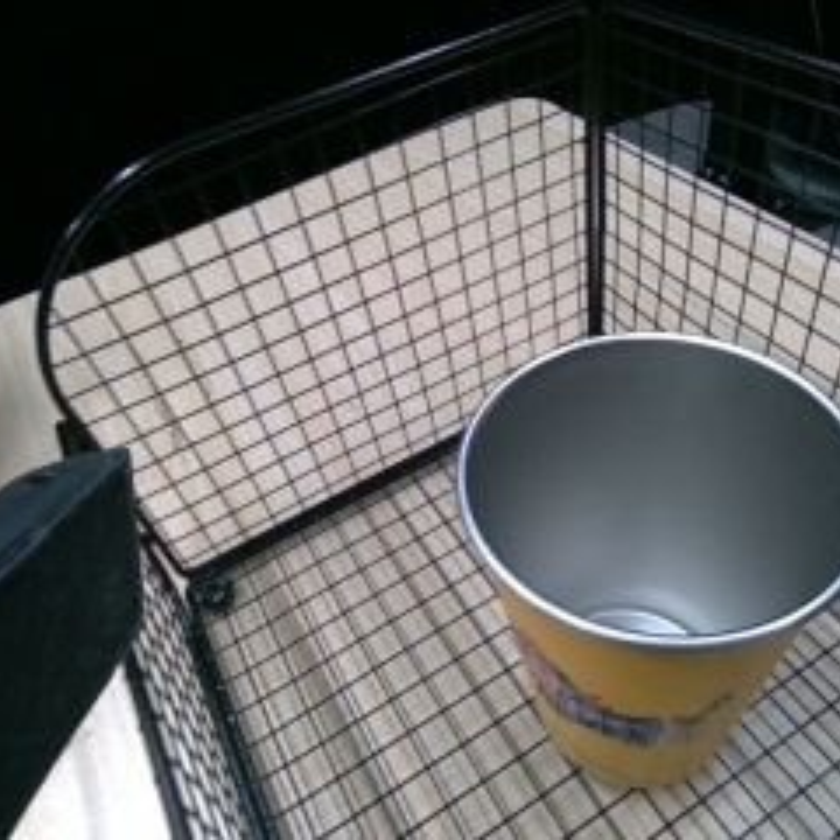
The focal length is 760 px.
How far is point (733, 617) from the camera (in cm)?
23.3
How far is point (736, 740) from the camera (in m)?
0.23
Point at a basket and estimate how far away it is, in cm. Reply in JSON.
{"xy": [596, 232], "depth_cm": 29.5}
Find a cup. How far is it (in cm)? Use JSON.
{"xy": [663, 481], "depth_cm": 22.0}
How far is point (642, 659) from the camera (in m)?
0.14
